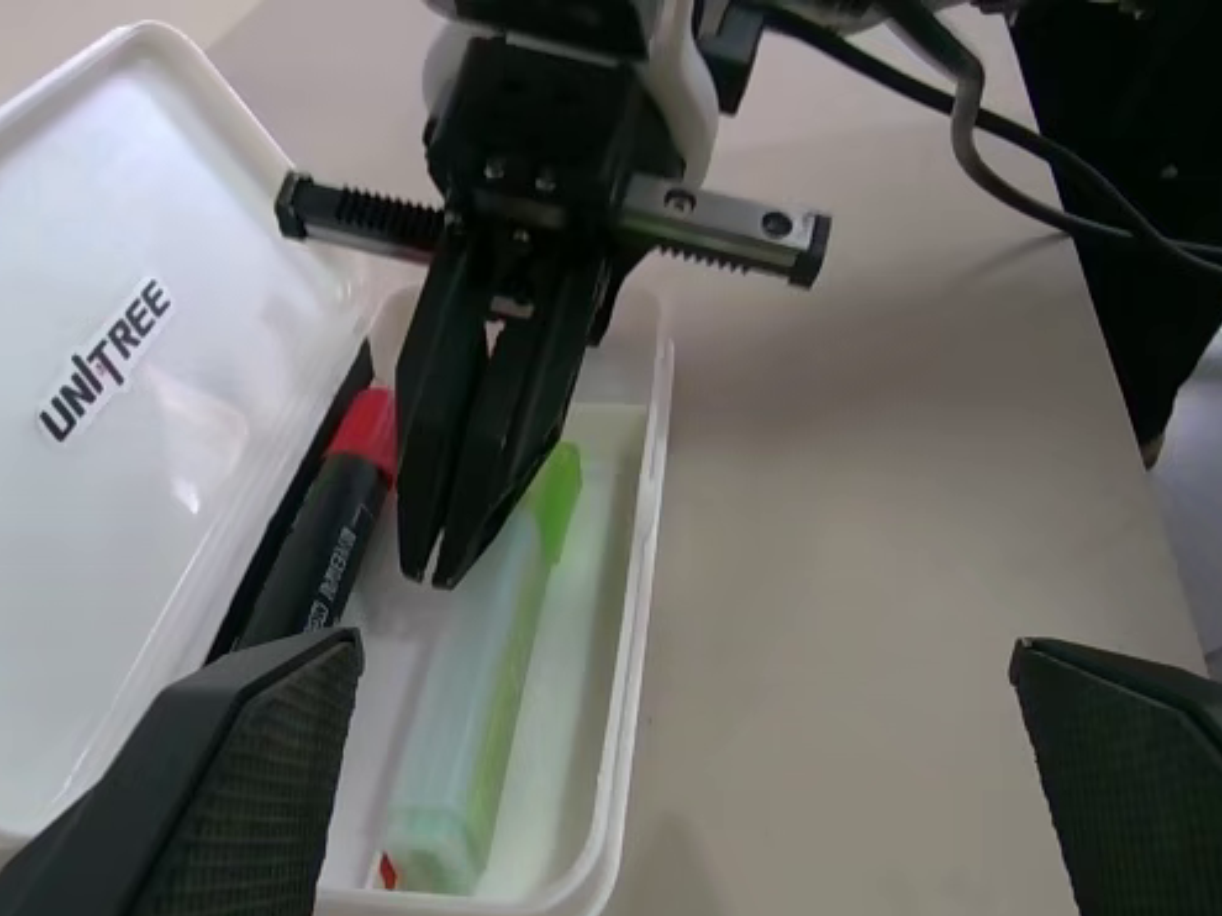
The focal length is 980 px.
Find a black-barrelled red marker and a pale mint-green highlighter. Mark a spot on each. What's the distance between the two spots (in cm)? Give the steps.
Black-barrelled red marker: pixel (332, 507), depth ≈ 23.6 cm
Pale mint-green highlighter: pixel (482, 717), depth ≈ 19.9 cm
Difference across the image ≈ 6.2 cm
Depth difference = 23.6 - 19.9 = 3.7 cm
Distance = sqrt(difference across the image^2 + depth difference^2) = sqrt(6.2^2 + 3.7^2) = 7.2 cm
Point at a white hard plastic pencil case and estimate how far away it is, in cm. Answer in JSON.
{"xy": [35, 472], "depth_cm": 20.0}
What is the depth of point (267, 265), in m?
0.28
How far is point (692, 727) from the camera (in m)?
0.20
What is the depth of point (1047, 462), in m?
0.25
